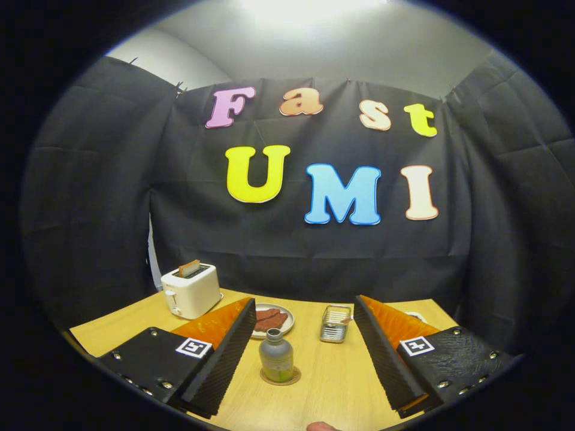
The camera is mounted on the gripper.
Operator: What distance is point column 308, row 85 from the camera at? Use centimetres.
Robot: About 83.7 centimetres from the camera.
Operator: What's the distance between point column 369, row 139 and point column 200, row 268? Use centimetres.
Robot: roughly 92.6 centimetres
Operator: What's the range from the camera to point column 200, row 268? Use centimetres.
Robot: Close to 64.1 centimetres.
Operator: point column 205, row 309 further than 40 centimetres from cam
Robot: yes
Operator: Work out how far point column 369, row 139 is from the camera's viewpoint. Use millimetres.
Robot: The camera is 773 millimetres from point column 369, row 139.
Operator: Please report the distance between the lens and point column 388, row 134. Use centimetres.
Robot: Point column 388, row 134 sits about 75.5 centimetres away.
